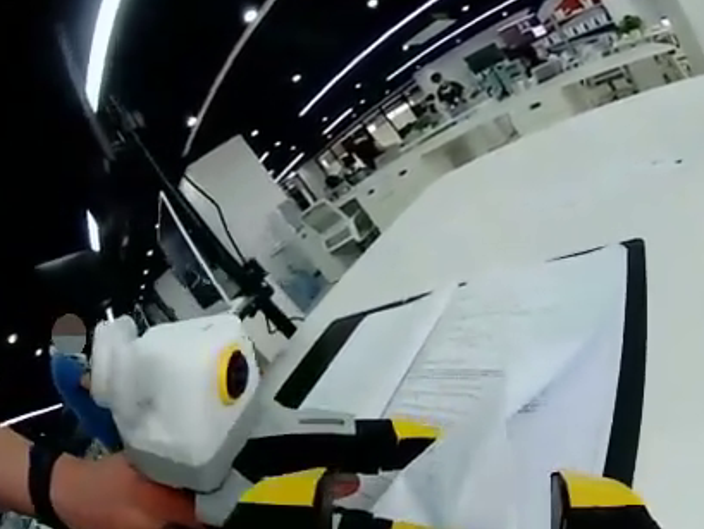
Q1. At what distance from the camera does the spot at pixel [305, 295] appear in cm? Roughly is fine. Reply in plain English.
A1. Close to 418 cm.

Q2. What's the camera depth reading for the spot at pixel [663, 157] in cm? Roughly is fine. Reply in plain English.
A2. About 32 cm from the camera.

Q3. Depth reading at the spot at pixel [568, 512] in cm? Roughly is fine. Reply in plain English.
A3. The depth is 6 cm.

Q4. Next, the distance between the spot at pixel [133, 452] and the spot at pixel [663, 157]. Measure in cm. Roughly is fine. Reply in plain English.
A4. About 57 cm, straight-line.

